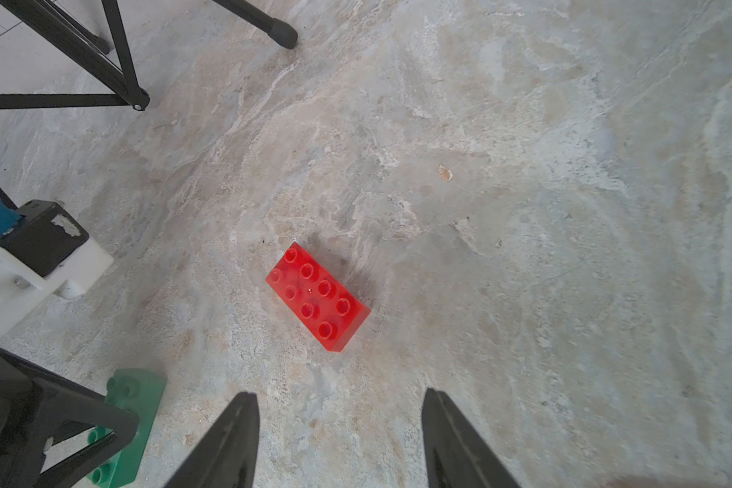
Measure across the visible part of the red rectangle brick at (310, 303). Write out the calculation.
Physical span ≈ 3.1 cm
Opposite edges: (298, 318), (334, 278)
Span in the image = √((334 − 298)² + (318 − 278)²) = 54 px
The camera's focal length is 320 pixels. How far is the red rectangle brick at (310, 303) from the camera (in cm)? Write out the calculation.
Distance from the camera = focal length × physical span ÷ span in the image = 320 × 3.1 ÷ 54 = 18.4 cm
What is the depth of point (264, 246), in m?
0.247
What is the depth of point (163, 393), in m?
0.236
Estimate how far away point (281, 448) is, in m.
0.193
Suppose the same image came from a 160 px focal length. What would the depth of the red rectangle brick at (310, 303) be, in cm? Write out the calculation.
Distance from the camera = focal length × physical span ÷ span in the image = 160 × 3.1 ÷ 54 = 9.2 cm
